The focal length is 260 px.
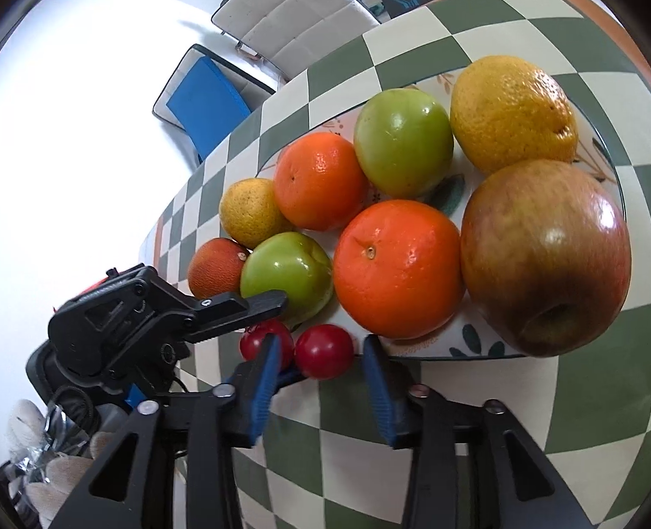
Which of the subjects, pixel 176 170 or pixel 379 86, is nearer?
pixel 379 86

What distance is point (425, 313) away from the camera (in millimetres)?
92

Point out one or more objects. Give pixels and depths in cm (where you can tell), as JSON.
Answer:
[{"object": "checked tablecloth", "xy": [584, 392]}, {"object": "big apple", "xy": [546, 257]}, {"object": "plate", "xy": [432, 354], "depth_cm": 10.3}]

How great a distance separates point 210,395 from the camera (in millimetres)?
71

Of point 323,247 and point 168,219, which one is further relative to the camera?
point 168,219

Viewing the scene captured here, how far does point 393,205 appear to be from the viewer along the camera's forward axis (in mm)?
102

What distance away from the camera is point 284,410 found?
0.19 metres

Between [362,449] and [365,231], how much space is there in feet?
0.47

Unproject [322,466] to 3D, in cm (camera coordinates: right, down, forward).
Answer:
(-0.1, 15.7, 16.0)

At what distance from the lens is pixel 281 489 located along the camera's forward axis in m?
0.18

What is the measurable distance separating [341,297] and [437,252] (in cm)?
4.5

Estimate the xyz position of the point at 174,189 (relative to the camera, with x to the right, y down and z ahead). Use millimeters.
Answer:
(-599, -305, 884)

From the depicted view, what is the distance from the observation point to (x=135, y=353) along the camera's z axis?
0.378ft

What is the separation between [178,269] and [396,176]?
15.78 inches

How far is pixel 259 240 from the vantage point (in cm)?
16.8

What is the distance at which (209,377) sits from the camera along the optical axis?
0.931ft

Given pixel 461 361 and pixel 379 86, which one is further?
pixel 379 86

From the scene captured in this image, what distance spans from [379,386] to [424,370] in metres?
0.06
